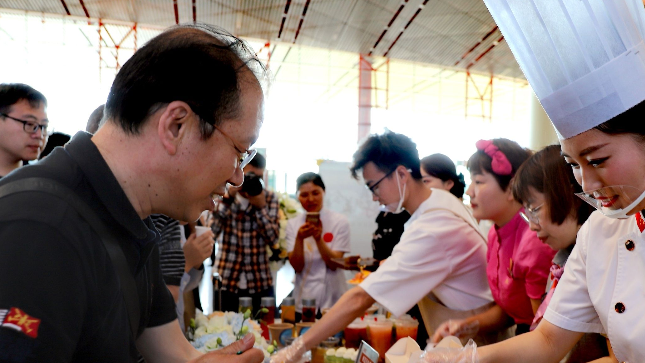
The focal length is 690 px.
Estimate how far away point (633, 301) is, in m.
1.280
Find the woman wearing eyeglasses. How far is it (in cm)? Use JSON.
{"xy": [590, 361], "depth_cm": 169.9}
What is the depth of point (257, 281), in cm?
394.2
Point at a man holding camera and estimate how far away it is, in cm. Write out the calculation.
Pixel: (247, 239)
Edge pixels: (237, 309), (257, 153)
Size in the image = √((257 - 237)² + (309 - 153)²) = 157 px
Actual size ≈ 88.5 cm
Distance = focal length × actual size / size in the image = 690 × 88.5 / 157 = 388.9 cm
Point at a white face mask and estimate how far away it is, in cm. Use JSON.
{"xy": [623, 191], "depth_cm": 120.6}
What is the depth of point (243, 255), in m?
3.897
